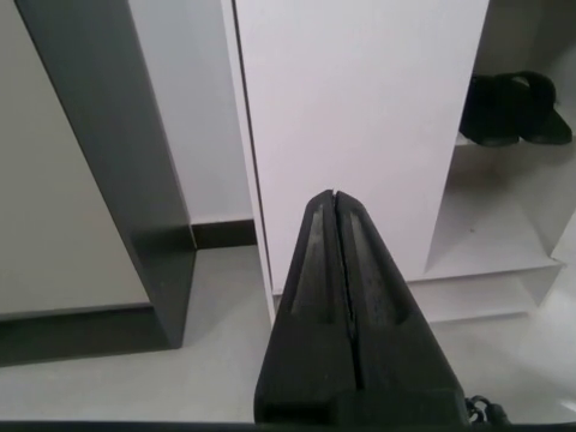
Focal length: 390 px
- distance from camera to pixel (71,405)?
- I'd say 69.1 centimeters.
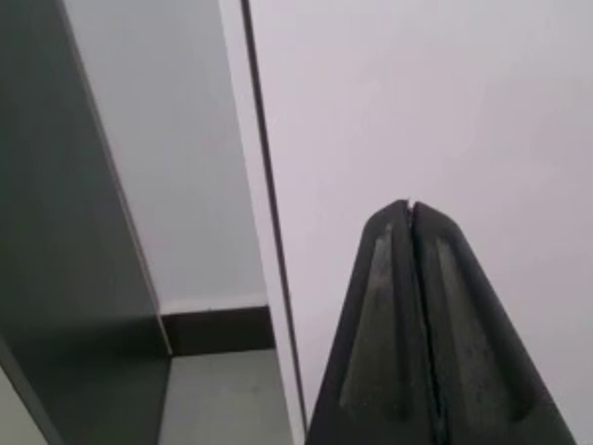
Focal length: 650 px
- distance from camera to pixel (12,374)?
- I'd say 47.3 centimeters.
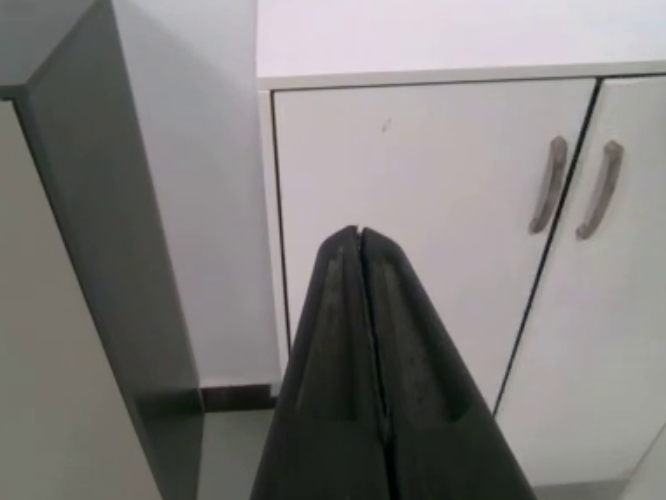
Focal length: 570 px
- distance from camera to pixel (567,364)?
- I'd say 70.6 centimeters.
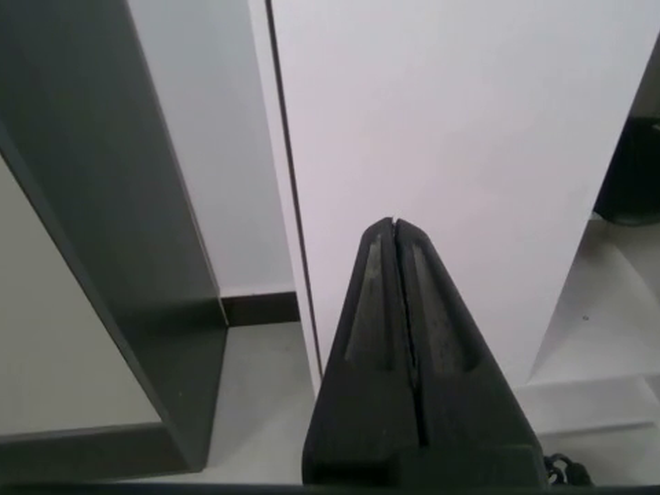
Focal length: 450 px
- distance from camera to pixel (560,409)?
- I'd say 64.9 centimeters.
